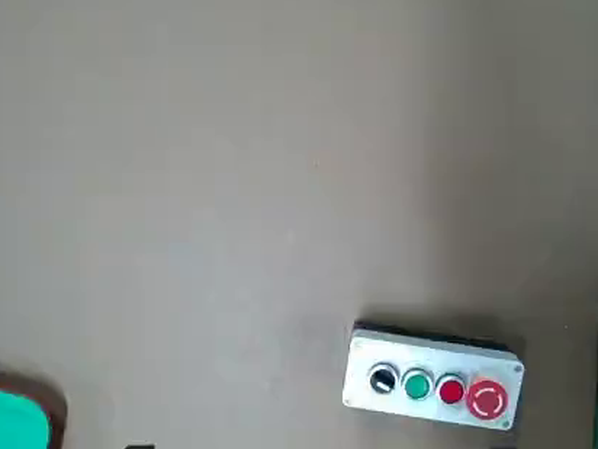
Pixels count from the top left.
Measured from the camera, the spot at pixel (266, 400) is 61.5cm away.
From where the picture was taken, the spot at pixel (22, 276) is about 63.6cm away.
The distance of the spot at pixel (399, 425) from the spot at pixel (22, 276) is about 44.2cm.
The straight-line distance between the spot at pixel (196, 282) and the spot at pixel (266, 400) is 15.0cm.
